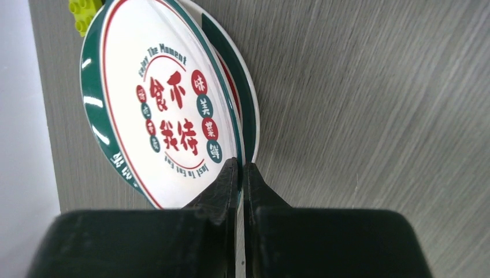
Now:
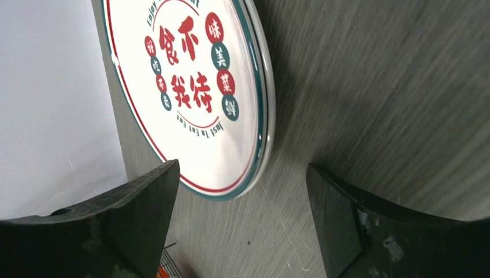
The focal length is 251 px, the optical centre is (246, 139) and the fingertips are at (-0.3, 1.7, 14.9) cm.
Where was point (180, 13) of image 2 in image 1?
[169, 68]
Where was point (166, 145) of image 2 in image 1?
[155, 186]
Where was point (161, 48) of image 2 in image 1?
[151, 96]
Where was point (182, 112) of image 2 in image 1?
[170, 154]
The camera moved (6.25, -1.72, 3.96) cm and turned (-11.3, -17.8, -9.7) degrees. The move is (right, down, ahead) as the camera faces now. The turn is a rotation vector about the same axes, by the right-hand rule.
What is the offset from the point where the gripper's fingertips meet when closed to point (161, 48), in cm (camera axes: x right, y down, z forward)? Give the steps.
In image 1: (151, 96)
Lens distortion: small
Corrected for the turn = (151, 96) rotated by (11.3, 17.8, 9.7) degrees = (243, 38)
Disparity in x = 243 - 161 = 82 px
Pixels from centre = 243 - 246 = -3 px
Depth = (focal length * move right - pixels from centre * move ahead) / disparity = (251 * 6.25 - (-3) * 3.96) / 82 = (1568.75 - (-11.88)) / 82 = 1580.63 / 82 = 19.3 cm
Right of the camera = (x - centre x) * depth / focal length = (161 - 246) * 19.3 / 251 = -6.5 cm
Down from the camera = (y - centre y) * depth / focal length = (48 - 139) * 19.3 / 251 = -7.0 cm
Offset = (right, down, depth) - fingertips = (-6.5, -7.0, 19.3) - (-0.3, 1.7, 14.9) = (-6.2, -8.7, 4.4) cm
If I closed now, would that point be between the fingertips? no
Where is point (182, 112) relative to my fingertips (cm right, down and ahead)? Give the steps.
In image 1: (170, 154)
Lens distortion: small
Corrected for the turn = (170, 154) rotated by (11.3, 17.8, 9.7) degrees = (252, 98)
Disparity in x = 252 - 182 = 70 px
Pixels from centre = 252 - 246 = 6 px
Depth = (focal length * move right - pixels from centre * move ahead) / disparity = (251 * 6.25 - 6 * 3.96) / 70 = (1568.75 - 23.76) / 70 = 1544.99 / 70 = 22.1 cm
Right of the camera = (x - centre x) * depth / focal length = (182 - 246) * 22.1 / 251 = -5.6 cm
Down from the camera = (y - centre y) * depth / focal length = (112 - 139) * 22.1 / 251 = -2.4 cm
Offset = (right, down, depth) - fingertips = (-5.6, -2.4, 22.1) - (-0.3, 1.7, 14.9) = (-5.3, -4.1, 7.2) cm
If I closed now, would that point be between the fingertips? no
